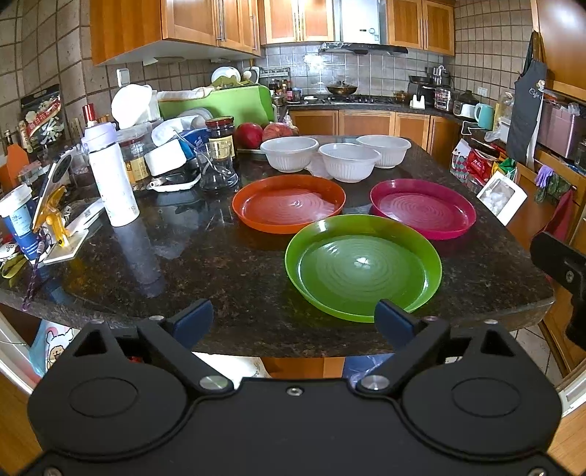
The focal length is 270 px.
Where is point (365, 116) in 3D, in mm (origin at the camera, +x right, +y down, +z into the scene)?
(681, -1205, 2439)

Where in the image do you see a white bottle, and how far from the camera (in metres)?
[111, 176], 0.386 metres

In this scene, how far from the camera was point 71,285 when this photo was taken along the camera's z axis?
303 mm

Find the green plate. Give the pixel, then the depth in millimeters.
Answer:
[362, 265], 317 millimeters

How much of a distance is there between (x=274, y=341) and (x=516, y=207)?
1.664 m

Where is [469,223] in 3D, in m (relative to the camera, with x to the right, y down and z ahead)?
(0.265, -0.024, 0.358)

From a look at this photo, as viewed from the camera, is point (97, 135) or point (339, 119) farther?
point (339, 119)

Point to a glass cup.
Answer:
(218, 168)

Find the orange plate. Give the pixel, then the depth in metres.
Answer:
[289,203], 0.452 metres

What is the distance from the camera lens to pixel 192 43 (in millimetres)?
843

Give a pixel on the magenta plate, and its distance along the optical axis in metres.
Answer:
(423, 209), 0.417 metres

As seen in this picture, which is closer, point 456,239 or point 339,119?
point 456,239

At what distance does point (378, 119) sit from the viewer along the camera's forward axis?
245.0 centimetres

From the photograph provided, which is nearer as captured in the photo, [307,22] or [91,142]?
[91,142]

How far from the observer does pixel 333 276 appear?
1.002 ft

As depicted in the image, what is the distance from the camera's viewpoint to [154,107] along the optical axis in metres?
0.555

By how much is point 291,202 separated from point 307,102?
8.008 ft

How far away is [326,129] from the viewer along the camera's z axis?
2.541 metres

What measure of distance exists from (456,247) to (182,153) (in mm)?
521

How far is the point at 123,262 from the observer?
0.345 m

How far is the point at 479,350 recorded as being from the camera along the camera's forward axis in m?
0.064

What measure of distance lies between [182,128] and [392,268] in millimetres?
545
